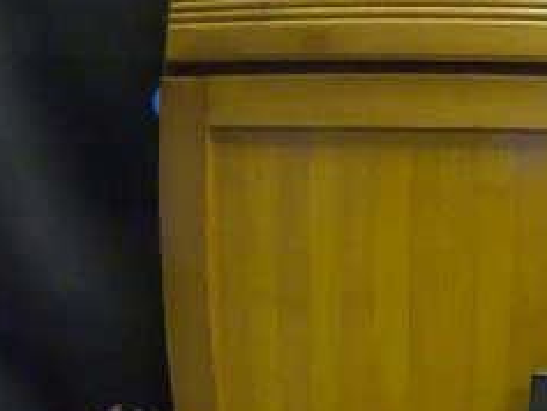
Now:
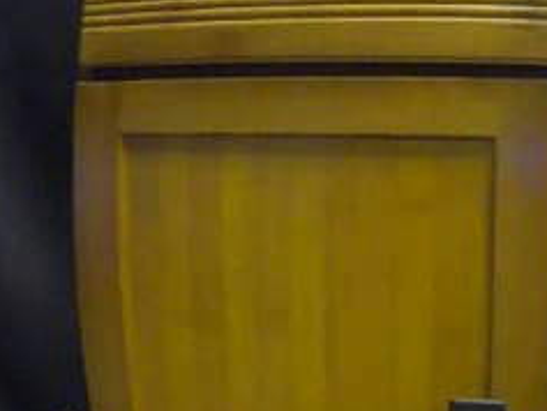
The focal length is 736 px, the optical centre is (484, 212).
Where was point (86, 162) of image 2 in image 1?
[174, 154]
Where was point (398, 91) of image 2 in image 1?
[480, 88]
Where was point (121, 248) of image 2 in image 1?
[207, 236]
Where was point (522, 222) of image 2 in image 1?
out of view
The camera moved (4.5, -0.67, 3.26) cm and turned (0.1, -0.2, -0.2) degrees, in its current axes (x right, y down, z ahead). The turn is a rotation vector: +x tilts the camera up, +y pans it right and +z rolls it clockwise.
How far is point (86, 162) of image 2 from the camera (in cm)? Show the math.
Same point in image 1: (174, 154)
Lens distortion: too large to triangulate
Depth ≈ 38.5 cm
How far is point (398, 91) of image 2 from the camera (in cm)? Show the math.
Same point in image 1: (480, 88)
Lens distortion: too large to triangulate
Depth ≈ 38.3 cm
